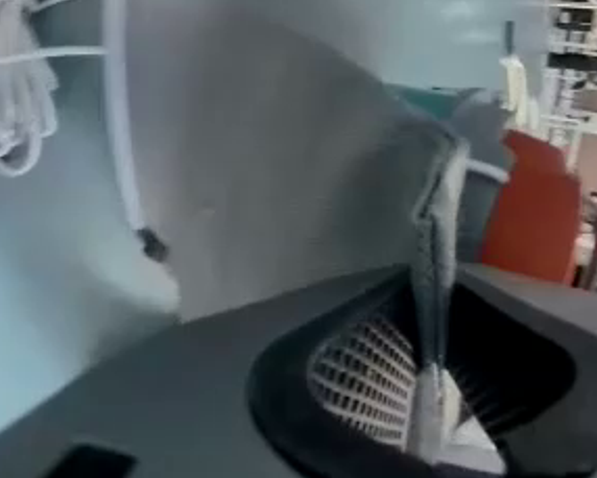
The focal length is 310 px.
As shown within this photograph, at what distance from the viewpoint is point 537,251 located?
0.158 m

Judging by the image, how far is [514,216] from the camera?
16.5cm

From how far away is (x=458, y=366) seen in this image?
3.80 inches

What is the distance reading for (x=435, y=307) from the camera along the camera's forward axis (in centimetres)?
9.6

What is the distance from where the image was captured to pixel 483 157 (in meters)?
0.180

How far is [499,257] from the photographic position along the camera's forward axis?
0.170 m

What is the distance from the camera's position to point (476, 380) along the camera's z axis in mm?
87

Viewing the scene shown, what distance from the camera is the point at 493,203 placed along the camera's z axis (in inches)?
6.77

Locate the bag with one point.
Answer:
[287, 151]
